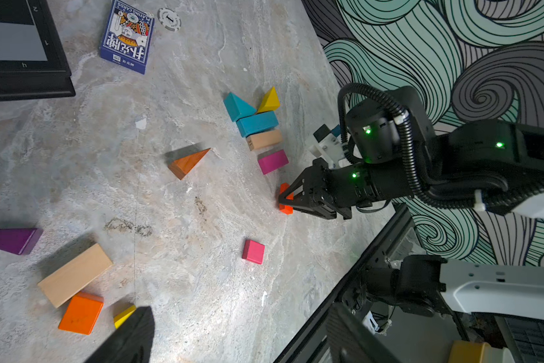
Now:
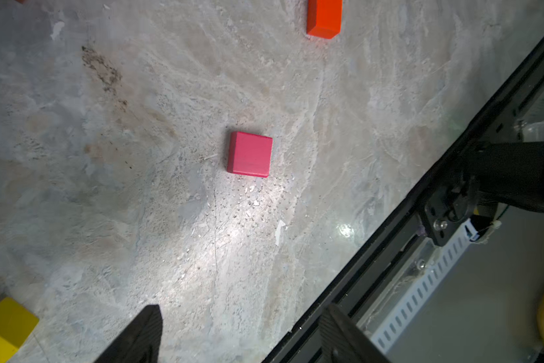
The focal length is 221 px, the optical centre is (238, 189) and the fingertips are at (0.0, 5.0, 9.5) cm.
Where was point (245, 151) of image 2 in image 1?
[252, 250]
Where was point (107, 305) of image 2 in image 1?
[174, 322]
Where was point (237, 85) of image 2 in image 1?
[250, 219]
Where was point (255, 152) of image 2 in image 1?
[256, 251]
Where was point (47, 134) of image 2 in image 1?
[174, 228]
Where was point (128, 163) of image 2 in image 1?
[201, 246]
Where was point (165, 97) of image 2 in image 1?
[221, 220]
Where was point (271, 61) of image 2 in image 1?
[265, 211]
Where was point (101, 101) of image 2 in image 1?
[197, 218]
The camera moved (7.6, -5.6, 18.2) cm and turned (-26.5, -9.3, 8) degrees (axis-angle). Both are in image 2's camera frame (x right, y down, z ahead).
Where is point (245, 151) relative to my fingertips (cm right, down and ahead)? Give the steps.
In image 1: (252, 250)
Lens distortion: small
With the camera's turn undone = (252, 250) rotated by (26.5, 9.3, -8) degrees = (290, 141)
Disparity in x = 290 - 245 = 45 px
Pixels from centre = 290 - 238 = 52 px
Depth = (focal length * move right - pixels from centre * move ahead) / disparity = (221 * 7.6 - 52 * 18.2) / 45 = (1679.6 - 946.4) / 45 = 733.2 / 45 = 16.3 cm
Right of the camera ~ 0.5 cm
Down from the camera ~ -2.6 cm
From the fingertips = (right, down, depth) - fingertips = (0.5, -2.6, 16.3) - (0.0, 5.0, 9.5) = (0.5, -7.6, 6.8) cm
If I closed now, would that point be between the fingertips? no
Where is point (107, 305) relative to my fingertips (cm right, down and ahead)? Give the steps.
In image 1: (174, 322)
Lens distortion: small
With the camera's turn undone = (174, 322) rotated by (26.5, 9.3, -8) degrees = (228, 209)
Disparity in x = 228 - 107 = 121 px
Pixels from centre = 228 - 238 = -10 px
Depth = (focal length * move right - pixels from centre * move ahead) / disparity = (221 * 7.6 - (-10) * 18.2) / 121 = (1679.6 - (-182)) / 121 = 1861.6 / 121 = 15.4 cm
Right of the camera ~ -9.1 cm
Down from the camera ~ 7.6 cm
From the fingertips = (right, down, depth) - fingertips = (-9.1, 7.6, 15.4) - (0.0, 5.0, 9.5) = (-9.1, 2.6, 5.9) cm
If I closed now, would that point be between the fingertips? no
